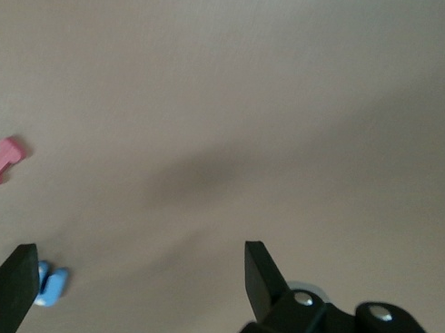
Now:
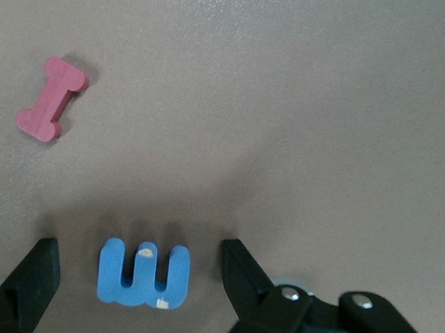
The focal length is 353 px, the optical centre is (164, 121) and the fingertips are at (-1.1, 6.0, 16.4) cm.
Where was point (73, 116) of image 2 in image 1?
[12, 173]
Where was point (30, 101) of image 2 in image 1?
out of view
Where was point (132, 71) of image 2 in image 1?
[57, 153]
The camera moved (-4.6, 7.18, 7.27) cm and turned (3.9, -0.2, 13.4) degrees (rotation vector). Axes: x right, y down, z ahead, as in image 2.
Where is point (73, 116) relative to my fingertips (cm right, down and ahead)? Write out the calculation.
Match in image 1: (12, 173)
Lens distortion: small
With the camera's turn undone = (12, 173) rotated by (-3.9, 0.2, -13.4) degrees = (30, 232)
Parallax in y = 232 - 116 = 116 px
Pixels from centre = 232 - 121 = 111 px
Depth = (focal length × move down - pixels from centre × move ahead) / parallax = (353 × 7.18 - 111 × 7.27) / 116 = (2534.54 - 806.97) / 116 = 1727.57 / 116 = 14.9 cm
Right of the camera = (x - centre x) × depth / focal length = (73 - 164) × 14.9 / 353 = -3.8 cm
Down from the camera = (y - centre y) × depth / focal length = (116 - 121) × 14.9 / 353 = -0.2 cm
Offset = (right, down, depth) - fingertips = (-3.8, -0.2, 14.9) - (-1.1, 6.0, 16.4) = (-2.7, -6.2, -1.5) cm
Would the fingertips close on that exact spot? no
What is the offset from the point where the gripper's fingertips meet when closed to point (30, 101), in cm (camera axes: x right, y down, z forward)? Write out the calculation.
Match in image 1: out of view, so can't triangulate
Depth by eye ≈ 14.7 cm
Right of the camera = (x - centre x) × depth / focal length = (30 - 164) × 14.7 / 353 = -5.6 cm
Down from the camera = (y - centre y) × depth / focal length = (101 - 121) × 14.7 / 353 = -0.8 cm
Offset = (right, down, depth) - fingertips = (-5.6, -0.8, 14.7) - (-1.1, 6.0, 16.4) = (-4.5, -6.8, -1.7) cm
Would the fingertips close on that exact spot? no
